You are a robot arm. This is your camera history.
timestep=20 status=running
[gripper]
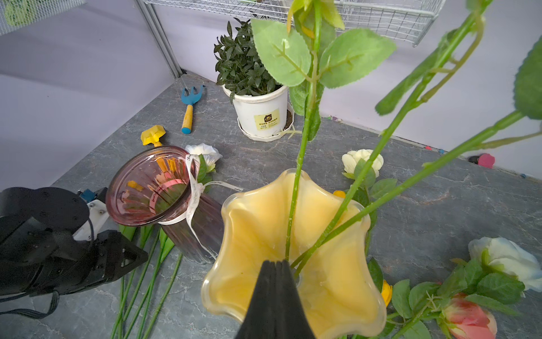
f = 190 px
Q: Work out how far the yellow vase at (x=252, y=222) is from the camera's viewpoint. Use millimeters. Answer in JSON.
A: {"estimate_mm": 201}
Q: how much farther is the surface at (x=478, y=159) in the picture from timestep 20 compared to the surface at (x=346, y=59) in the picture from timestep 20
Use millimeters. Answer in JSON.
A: {"estimate_mm": 310}
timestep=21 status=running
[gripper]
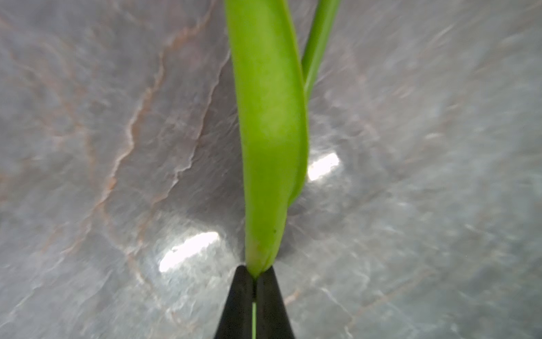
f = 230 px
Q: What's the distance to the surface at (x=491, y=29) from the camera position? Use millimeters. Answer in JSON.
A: {"estimate_mm": 81}
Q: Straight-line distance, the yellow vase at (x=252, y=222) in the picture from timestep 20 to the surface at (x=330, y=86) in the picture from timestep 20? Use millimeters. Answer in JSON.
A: {"estimate_mm": 142}
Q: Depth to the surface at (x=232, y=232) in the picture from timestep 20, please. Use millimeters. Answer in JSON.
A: {"estimate_mm": 170}
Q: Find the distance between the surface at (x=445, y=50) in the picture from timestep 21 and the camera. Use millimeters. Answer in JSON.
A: {"estimate_mm": 81}
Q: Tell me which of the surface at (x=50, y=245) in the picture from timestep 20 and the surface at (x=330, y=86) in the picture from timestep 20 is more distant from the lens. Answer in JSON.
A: {"estimate": "surface at (x=50, y=245) in the picture from timestep 20"}
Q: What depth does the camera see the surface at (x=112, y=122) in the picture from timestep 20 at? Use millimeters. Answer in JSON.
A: {"estimate_mm": 618}
